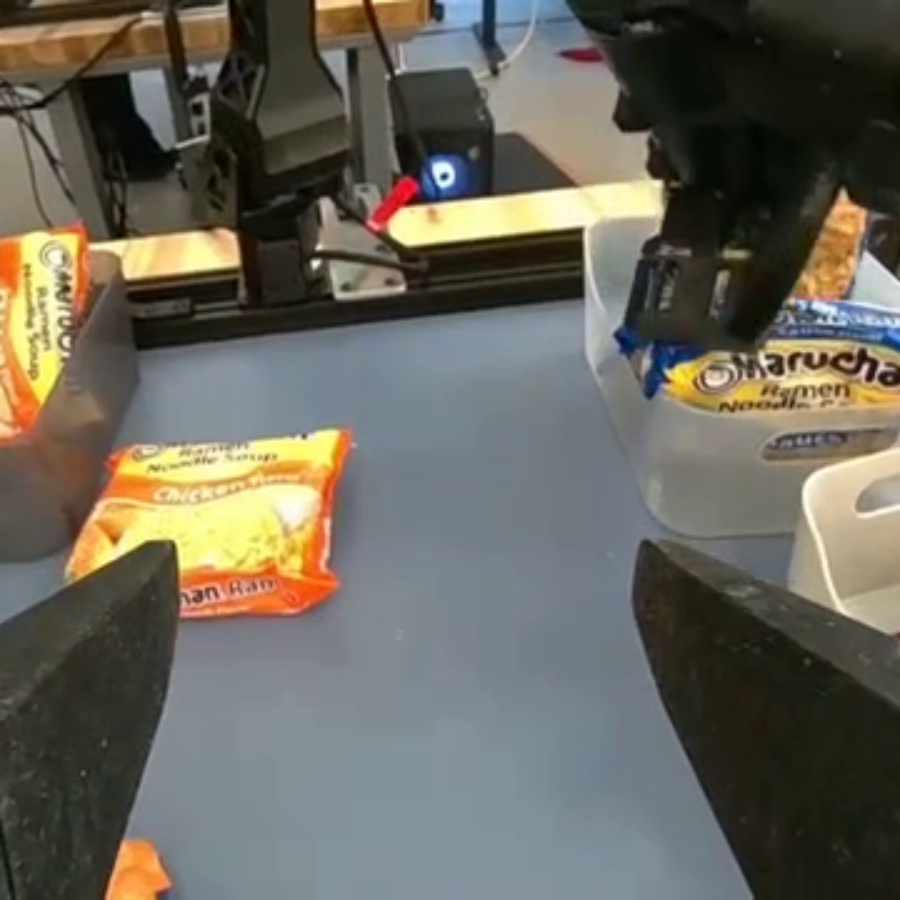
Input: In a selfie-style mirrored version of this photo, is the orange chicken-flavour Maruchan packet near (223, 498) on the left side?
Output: no
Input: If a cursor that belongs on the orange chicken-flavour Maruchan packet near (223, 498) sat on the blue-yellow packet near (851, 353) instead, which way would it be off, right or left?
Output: right
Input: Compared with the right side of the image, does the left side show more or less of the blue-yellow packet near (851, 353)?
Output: less
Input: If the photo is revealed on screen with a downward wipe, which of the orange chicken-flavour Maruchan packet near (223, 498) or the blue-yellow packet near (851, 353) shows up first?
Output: the blue-yellow packet
